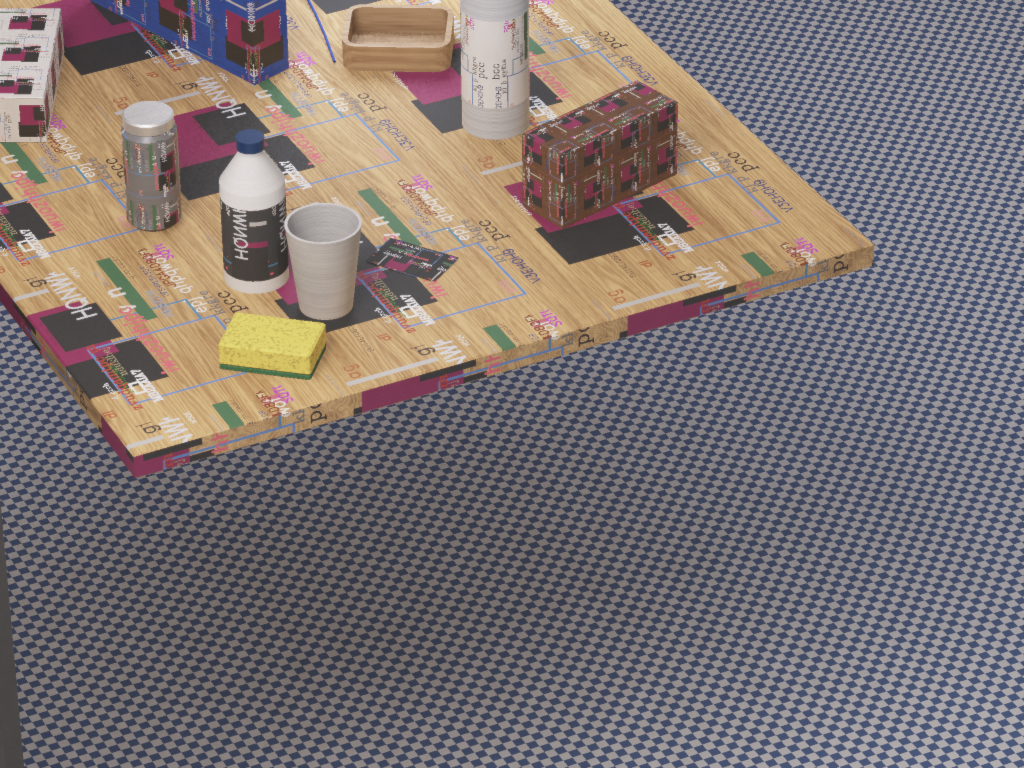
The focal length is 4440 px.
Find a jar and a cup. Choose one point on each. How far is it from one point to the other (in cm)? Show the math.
Jar: at (151, 166), depth ≈ 474.1 cm
Cup: at (324, 258), depth ≈ 459.3 cm
Offset in the image plane ≈ 21.7 cm
Depth offset = 474.1 - 459.3 = 14.8 cm
Distance = sqrt(offset in the image plane^2 + depth offset^2) = sqrt(21.7^2 + 14.8^2) = 26.3 cm
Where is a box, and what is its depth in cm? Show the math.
Pixel: (599, 154)
Edge pixels: (522, 190), (677, 118)
Apparent span = sqrt((677 - 522)^2 + (190 - 118)^2) = 171 px
Actual span ≈ 18.9 cm
Distance from the camera = focal length * actual span / apparent span = 4440 * 18.9 / 171 = 490.7 cm
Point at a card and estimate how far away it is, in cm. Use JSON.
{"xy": [412, 259], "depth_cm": 474.2}
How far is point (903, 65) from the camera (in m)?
6.710
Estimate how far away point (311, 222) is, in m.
4.650
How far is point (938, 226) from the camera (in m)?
6.328
